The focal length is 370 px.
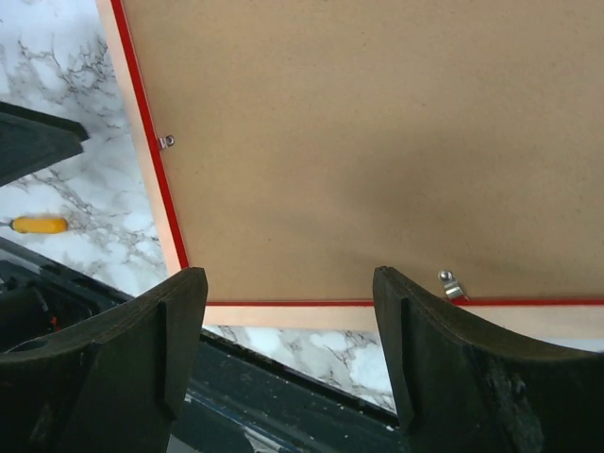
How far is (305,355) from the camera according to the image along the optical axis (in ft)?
0.873

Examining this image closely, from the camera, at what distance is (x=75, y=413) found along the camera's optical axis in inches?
2.55

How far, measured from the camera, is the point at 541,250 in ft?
0.557

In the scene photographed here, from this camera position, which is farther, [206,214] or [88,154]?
[88,154]

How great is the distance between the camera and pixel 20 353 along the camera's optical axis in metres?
0.069

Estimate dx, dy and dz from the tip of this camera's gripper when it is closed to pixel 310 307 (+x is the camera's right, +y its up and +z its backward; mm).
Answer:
(10, -29, -83)

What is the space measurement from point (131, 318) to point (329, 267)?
147 mm

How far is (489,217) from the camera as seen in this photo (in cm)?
17.8

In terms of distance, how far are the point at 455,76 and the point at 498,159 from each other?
43 millimetres

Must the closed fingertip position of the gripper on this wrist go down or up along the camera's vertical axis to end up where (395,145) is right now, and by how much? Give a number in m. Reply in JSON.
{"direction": "up", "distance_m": 0.062}

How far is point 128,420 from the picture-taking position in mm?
85

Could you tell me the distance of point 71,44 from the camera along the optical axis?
0.310m

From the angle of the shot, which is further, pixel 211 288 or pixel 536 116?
pixel 211 288

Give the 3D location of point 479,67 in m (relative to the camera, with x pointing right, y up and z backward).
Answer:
(0.079, 0.073, -0.166)

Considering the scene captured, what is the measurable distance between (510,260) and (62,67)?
0.378 m

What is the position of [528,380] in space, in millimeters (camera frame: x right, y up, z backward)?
(30, -21, -50)

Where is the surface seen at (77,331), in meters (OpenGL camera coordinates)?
(-0.052, -0.024, -0.085)

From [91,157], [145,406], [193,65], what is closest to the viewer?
[145,406]

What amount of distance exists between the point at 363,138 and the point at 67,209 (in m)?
0.322

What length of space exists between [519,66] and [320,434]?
26.7 centimetres

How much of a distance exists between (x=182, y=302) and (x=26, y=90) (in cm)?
36.4

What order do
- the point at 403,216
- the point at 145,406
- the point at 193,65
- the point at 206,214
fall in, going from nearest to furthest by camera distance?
the point at 145,406, the point at 403,216, the point at 193,65, the point at 206,214

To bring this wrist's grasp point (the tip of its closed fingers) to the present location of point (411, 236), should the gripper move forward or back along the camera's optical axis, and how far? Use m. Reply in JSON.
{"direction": "forward", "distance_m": 0.049}

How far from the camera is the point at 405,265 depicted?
0.203m

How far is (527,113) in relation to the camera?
161 millimetres

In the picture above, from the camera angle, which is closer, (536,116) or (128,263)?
(536,116)

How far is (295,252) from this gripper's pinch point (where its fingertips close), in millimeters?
87
